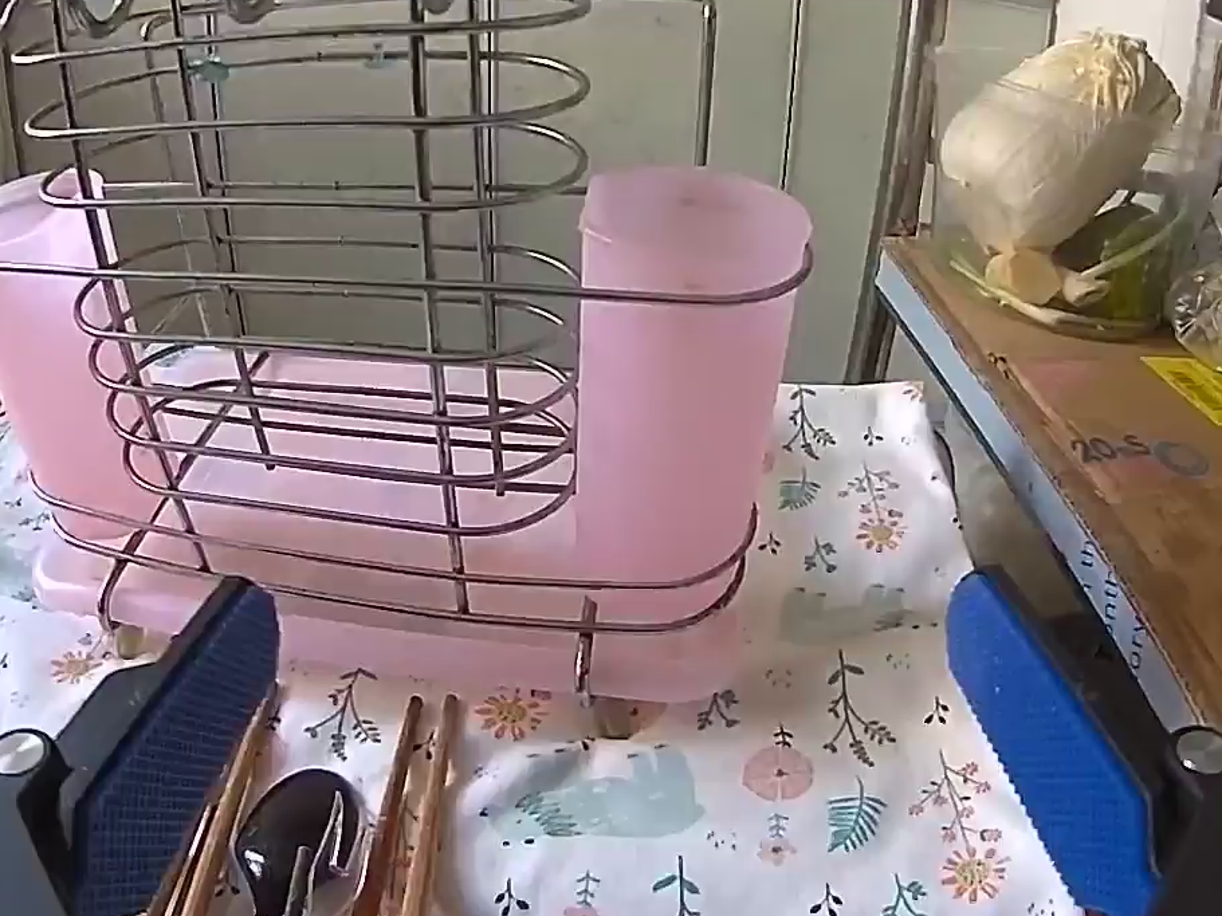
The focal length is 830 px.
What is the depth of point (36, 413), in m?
0.236
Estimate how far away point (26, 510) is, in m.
0.323
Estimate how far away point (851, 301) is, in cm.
119.8
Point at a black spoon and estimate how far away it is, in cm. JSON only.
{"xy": [310, 808], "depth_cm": 21.6}
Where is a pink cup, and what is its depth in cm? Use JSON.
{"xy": [675, 403], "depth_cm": 20.9}
